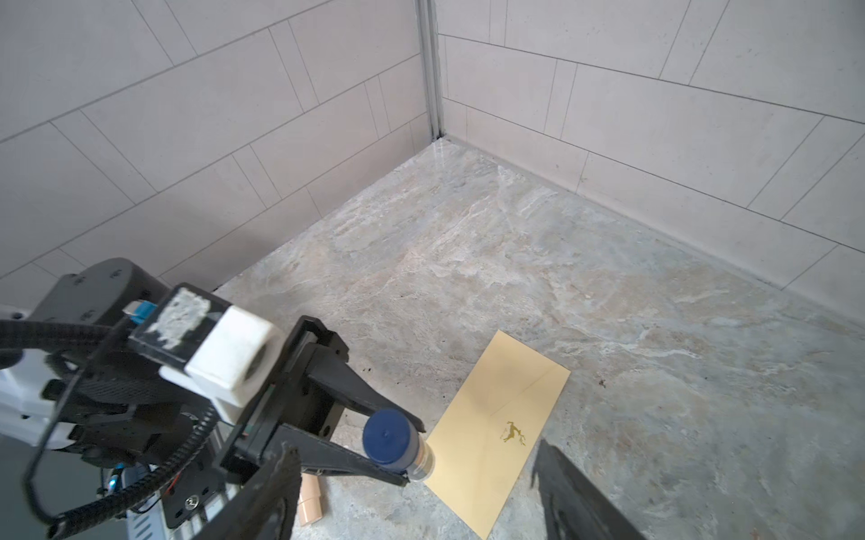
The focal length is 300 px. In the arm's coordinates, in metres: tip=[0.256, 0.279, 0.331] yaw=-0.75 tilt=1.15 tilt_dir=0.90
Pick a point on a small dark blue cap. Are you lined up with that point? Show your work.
Small dark blue cap: pixel (392, 443)
Where the gripper would land, going straight down: (458, 528)
Offset right in the image ~ -0.020 m
Offset up in the image ~ 0.020 m
Image right, in the arm's axes = (cos(yaw), sin(yaw)) = (cos(-0.75), sin(-0.75)) = (0.732, -0.682)
Image up, in the arm's axes = (-sin(yaw), cos(yaw)) = (0.682, 0.732)
Move = offset right * image right + offset up * image up = -0.020 * (0.732, -0.682) + 0.020 * (0.682, 0.732) = (-0.001, 0.028) m
New position = tip + move = (0.256, 0.279) + (-0.001, 0.028) = (0.255, 0.307) m
Distance to move = sqrt((-0.001)**2 + 0.028**2) = 0.028 m
Lined up (within 0.02 m)? 0.028 >= 0.02, so no
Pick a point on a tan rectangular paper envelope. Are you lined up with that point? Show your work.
Tan rectangular paper envelope: pixel (482, 439)
Where the gripper would land, going straight down: (458, 528)
Offset right in the image ~ 0.037 m
Offset up in the image ~ 0.084 m
Image right, in the arm's axes = (cos(yaw), sin(yaw)) = (cos(-0.75), sin(-0.75)) = (0.732, -0.682)
Image up, in the arm's axes = (-sin(yaw), cos(yaw)) = (0.682, 0.732)
Move = offset right * image right + offset up * image up = 0.037 * (0.732, -0.682) + 0.084 * (0.682, 0.732) = (0.084, 0.036) m
New position = tip + move = (0.256, 0.279) + (0.084, 0.036) = (0.340, 0.315) m
Distance to move = sqrt(0.084**2 + 0.036**2) = 0.091 m
Lined up (within 0.02 m)? 0.091 >= 0.02, so no
